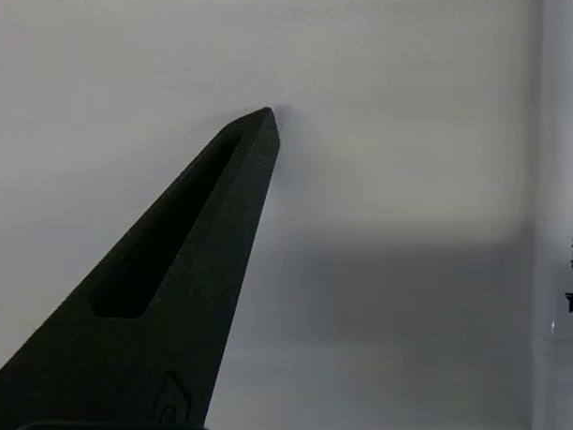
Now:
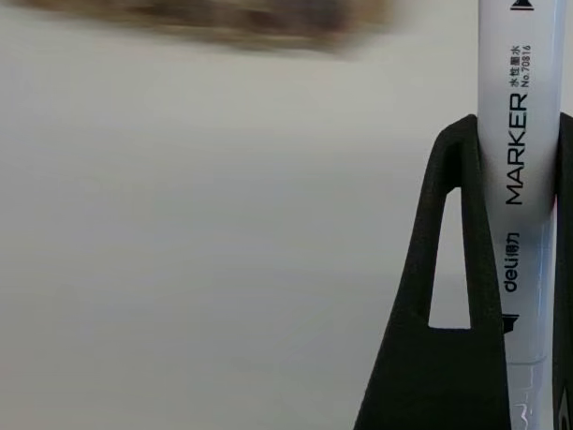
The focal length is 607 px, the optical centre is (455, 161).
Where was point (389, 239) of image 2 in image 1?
hidden
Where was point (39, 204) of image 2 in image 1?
out of view
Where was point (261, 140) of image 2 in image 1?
out of view
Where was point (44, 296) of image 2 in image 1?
out of view
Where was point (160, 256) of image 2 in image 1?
out of view
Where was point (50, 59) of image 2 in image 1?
out of view
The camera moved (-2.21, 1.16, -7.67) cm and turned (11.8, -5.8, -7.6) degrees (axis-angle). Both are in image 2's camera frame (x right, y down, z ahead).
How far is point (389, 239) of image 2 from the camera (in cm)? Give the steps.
In image 1: hidden, so can't triangulate
Estimated depth ~ 20.5 cm
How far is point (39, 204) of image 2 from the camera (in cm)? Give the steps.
In image 1: out of view, so can't triangulate
Estimated depth ~ 22.1 cm
